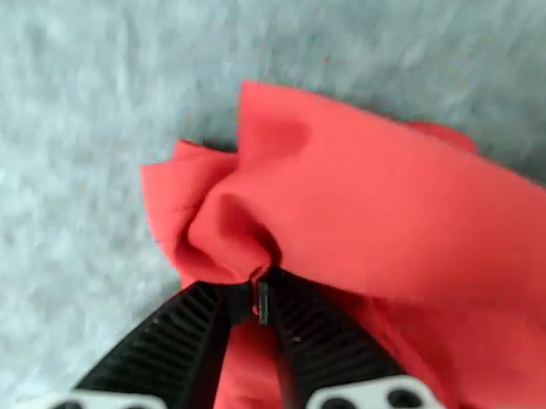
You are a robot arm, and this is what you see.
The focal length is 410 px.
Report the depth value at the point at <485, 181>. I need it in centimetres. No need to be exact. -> 10 centimetres.
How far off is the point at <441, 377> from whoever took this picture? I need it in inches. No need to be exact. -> I'd estimate 5 inches.
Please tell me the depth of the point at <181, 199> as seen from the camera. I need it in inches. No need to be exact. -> I'd estimate 4 inches.
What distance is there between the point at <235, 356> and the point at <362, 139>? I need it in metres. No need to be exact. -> Approximately 0.08 metres.
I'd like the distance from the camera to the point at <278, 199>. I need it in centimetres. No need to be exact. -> About 10 centimetres from the camera.
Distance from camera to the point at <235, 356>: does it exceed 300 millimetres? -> No.
